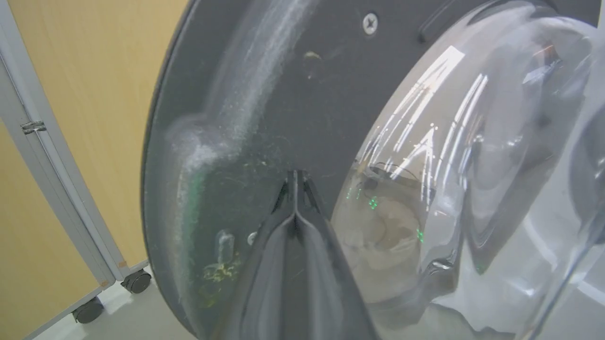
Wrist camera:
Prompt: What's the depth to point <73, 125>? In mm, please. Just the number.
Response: 445

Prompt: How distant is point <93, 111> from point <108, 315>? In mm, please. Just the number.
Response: 557

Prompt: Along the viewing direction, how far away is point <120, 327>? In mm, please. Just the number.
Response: 574

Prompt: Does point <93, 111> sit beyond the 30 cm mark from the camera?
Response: Yes.

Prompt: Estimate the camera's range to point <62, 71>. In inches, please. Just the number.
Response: 16.0

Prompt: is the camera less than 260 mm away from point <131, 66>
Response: No.

